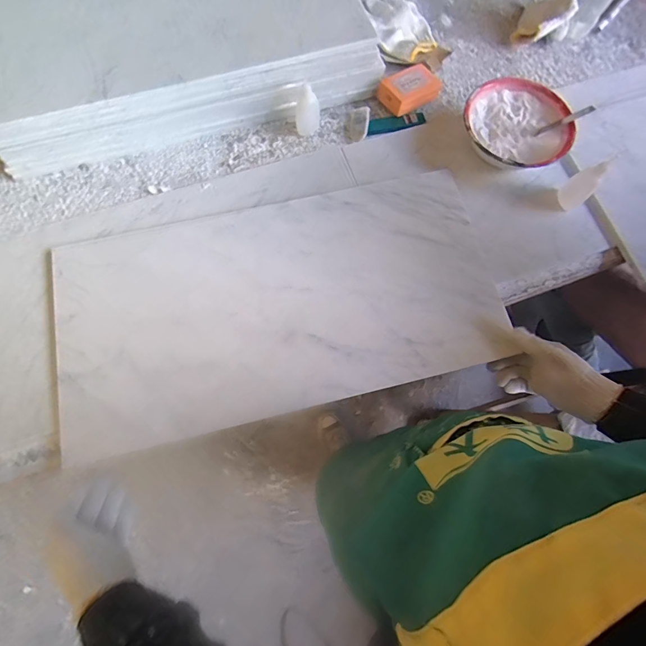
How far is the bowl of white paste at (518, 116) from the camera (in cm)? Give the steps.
Edge pixels: (463, 122), (576, 122)
Real size ≈ 17.8 cm
Apparent size = 576 - 463 = 113 px
Focal length ≈ 340 px
Depth = focal length × real size / apparent size = 340 × 17.8 / 113 = 53.6 cm
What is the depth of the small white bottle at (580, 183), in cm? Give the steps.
Edge pixels: (559, 207), (609, 161)
Real size ≈ 10.0 cm
Apparent size = √((609 - 559)² + (207 - 161)²) = 68 px
Depth = focal length × real size / apparent size = 340 × 10.0 / 68 = 50.0 cm
